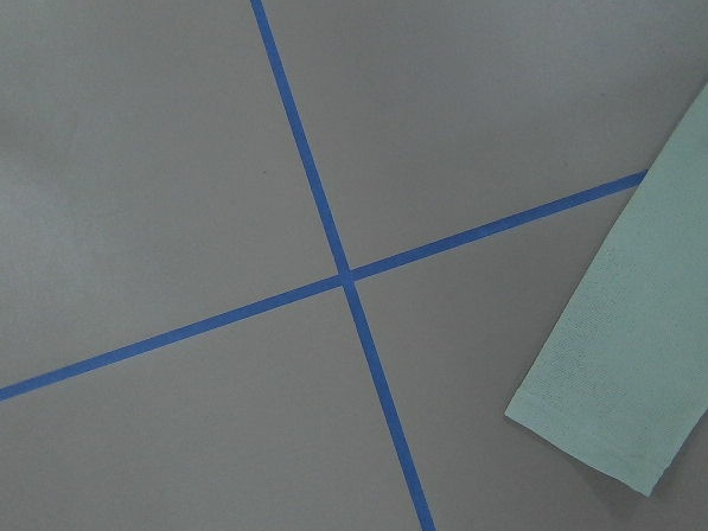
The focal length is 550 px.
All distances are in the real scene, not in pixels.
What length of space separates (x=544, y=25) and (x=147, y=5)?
14.73 inches

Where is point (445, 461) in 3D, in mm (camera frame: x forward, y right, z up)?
(428, 71, -153)

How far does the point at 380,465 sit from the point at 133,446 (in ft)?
0.67

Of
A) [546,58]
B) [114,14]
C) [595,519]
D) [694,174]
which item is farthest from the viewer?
[114,14]

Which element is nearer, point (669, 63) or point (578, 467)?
point (578, 467)

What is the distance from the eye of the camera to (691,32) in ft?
1.56

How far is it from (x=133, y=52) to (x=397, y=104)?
258 mm

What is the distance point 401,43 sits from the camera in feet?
1.64

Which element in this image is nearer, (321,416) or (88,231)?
(321,416)

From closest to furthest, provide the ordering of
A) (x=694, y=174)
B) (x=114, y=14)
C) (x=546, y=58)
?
(x=694, y=174) → (x=546, y=58) → (x=114, y=14)

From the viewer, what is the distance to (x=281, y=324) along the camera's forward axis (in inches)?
18.16

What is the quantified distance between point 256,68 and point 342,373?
0.29 m

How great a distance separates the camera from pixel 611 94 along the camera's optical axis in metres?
0.47

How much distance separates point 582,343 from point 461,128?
206 millimetres

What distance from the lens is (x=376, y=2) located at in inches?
20.13

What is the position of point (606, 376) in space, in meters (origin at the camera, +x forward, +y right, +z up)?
(0.428, 0.197, -0.087)

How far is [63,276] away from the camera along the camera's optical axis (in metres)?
0.49

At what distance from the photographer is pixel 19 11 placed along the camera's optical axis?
1.798ft

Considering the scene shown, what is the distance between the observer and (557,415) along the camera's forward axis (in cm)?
42.6

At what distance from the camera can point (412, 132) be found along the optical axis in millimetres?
483

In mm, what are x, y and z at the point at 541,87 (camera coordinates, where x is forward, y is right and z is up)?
(479, 163, 156)

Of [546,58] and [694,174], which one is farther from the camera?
[546,58]

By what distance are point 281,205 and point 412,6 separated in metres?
0.22
